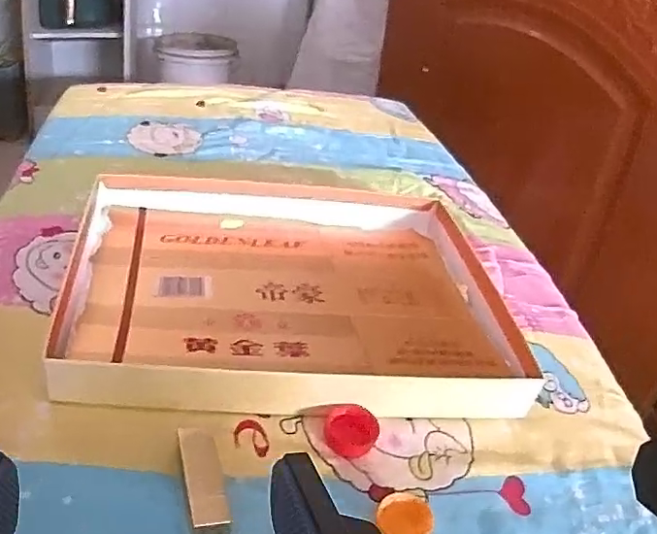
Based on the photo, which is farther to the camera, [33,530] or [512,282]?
[512,282]

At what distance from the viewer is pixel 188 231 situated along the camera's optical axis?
47.3 cm

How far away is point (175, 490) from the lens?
27.5cm

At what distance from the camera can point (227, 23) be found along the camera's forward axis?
215.6 cm

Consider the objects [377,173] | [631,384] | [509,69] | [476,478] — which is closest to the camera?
[476,478]

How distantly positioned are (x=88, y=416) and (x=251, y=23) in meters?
2.149

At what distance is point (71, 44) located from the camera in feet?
5.820

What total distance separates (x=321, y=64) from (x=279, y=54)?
62.1 centimetres

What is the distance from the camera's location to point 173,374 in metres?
0.301

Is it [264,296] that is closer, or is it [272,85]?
[264,296]

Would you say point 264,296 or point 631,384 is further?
point 631,384

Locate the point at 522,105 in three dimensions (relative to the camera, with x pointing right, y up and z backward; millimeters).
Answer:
(327, 257, -916)

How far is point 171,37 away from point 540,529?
2.029m

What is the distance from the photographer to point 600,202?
2.617ft

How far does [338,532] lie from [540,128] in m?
0.902

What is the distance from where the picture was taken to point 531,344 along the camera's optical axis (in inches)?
17.44

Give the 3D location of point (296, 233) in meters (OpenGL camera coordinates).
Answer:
(-0.027, 0.028, -0.503)

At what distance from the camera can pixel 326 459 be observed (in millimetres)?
311

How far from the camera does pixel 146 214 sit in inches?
18.96

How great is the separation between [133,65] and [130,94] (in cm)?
120.0

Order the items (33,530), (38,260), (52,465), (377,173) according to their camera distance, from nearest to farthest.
1. (33,530)
2. (52,465)
3. (38,260)
4. (377,173)

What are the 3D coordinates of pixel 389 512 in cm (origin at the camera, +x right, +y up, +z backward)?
(3.6, -12.0, -28.3)

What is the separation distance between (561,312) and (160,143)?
1.437ft
